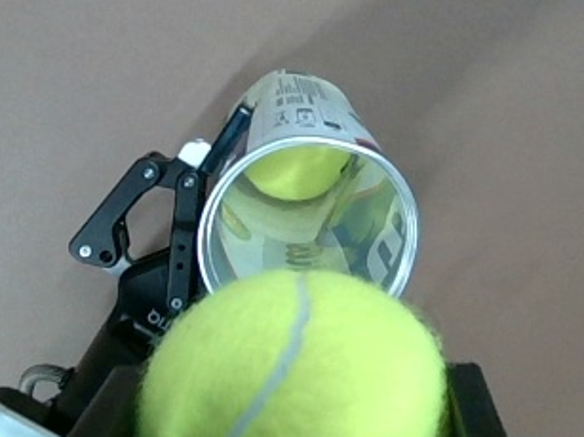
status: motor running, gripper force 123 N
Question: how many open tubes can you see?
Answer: just one

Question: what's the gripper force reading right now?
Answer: 123 N

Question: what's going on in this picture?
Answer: a yellow-green tennis ball is held up close to the camera, in front of an open clear tube with another ball inside, and a black gripper is beside the tube.

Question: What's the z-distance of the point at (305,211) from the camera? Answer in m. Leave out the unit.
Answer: 0.386

